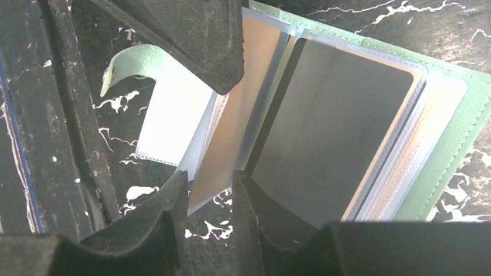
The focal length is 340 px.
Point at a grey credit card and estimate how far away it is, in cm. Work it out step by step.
Location: (347, 92)
Edge pixels: (270, 107), (384, 155)
Size in pixels = √((384 - 270)² + (155 - 107)²) = 124 px
Real size ≈ 5.5 cm
Depth = focal length · real size / size in pixels = 340 · 5.5 / 124 = 15.1 cm
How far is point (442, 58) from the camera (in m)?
0.144
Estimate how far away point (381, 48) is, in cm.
15.3
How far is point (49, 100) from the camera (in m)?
0.270
